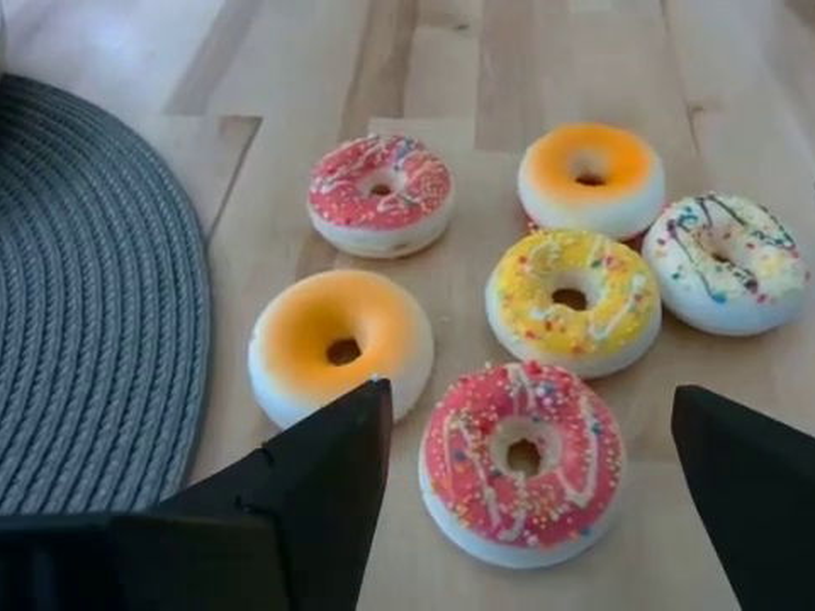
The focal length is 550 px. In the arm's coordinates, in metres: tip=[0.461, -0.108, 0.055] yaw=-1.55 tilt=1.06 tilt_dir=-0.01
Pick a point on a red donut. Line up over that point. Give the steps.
Red donut: pixel (522, 520)
Spot straight below the gripper: (529, 463)
Gap right in the image ~ -0.002 m
Gap up in the image ~ -0.014 m
Image right, in the arm's axes = (cos(yaw), sin(yaw)) = (cos(-1.55), sin(-1.55)) = (0.021, -1.000)
Image up, in the arm's axes = (-sin(yaw), cos(yaw)) = (1.000, 0.021)
Move = gap right * image right + gap up * image up = -0.002 * (0.021, -1.000) + (-0.014) * (1.000, 0.021) = (-0.014, 0.002) m
New position = tip + move = (0.461, -0.108) + (-0.014, 0.002) = (0.447, -0.106) m
Distance to move = sqrt((-0.014)**2 + 0.002**2) = 0.014 m
Lined up before moving (within 0.02 m)? 0.014 < 0.02, so yes
